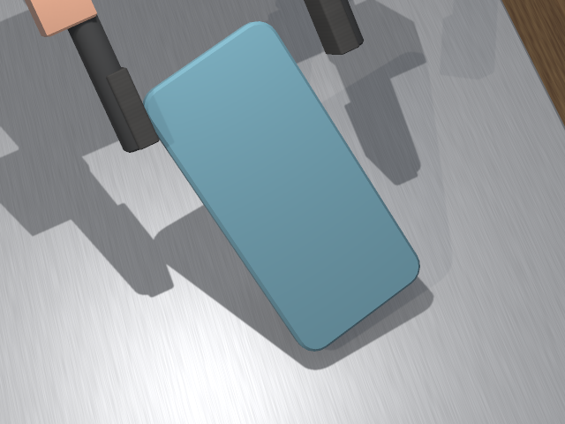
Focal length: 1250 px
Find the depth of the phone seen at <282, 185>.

58.6 cm

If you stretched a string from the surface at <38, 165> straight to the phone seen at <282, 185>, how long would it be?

15.8 cm

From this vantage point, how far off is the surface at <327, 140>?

58.9 cm

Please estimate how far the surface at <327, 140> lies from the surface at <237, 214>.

5.6 cm

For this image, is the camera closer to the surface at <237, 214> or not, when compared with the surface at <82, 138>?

Yes

